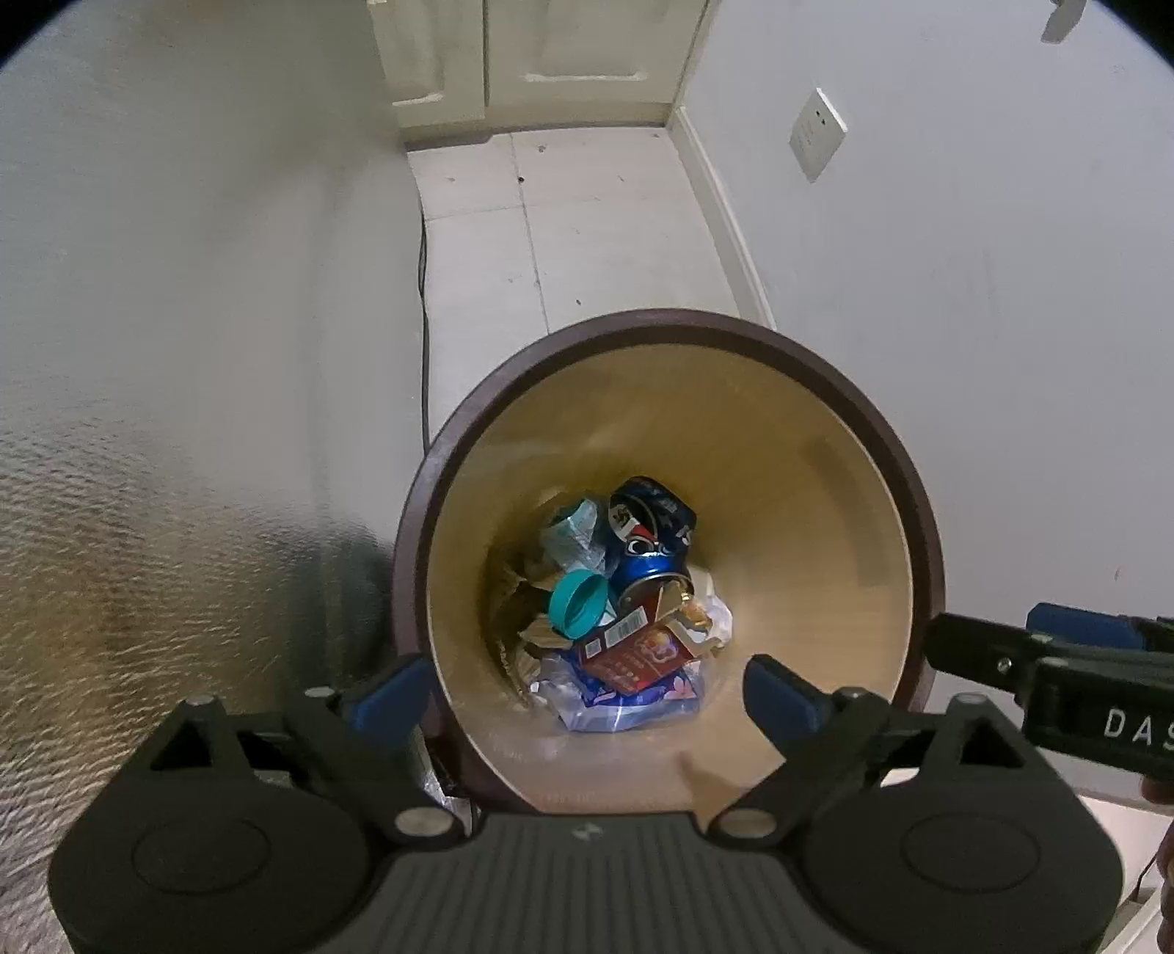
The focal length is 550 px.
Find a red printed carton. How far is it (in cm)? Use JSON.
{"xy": [637, 654], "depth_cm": 37.6}
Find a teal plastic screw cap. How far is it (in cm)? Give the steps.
Location: (579, 604)
Opposite edges: (566, 637), (591, 570)
Span in the image = sqrt((591 - 566)^2 + (637 - 570)^2) = 72 px
True span ≈ 5.1 cm
Depth = focal length * true span / span in the image = 550 * 5.1 / 72 = 39.0 cm
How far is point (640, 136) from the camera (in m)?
0.832
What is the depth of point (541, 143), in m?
0.807
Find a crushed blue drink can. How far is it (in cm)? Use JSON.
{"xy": [652, 544], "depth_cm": 38.0}
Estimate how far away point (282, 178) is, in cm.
25.7
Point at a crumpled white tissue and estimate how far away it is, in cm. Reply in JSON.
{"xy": [715, 616], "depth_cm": 41.8}
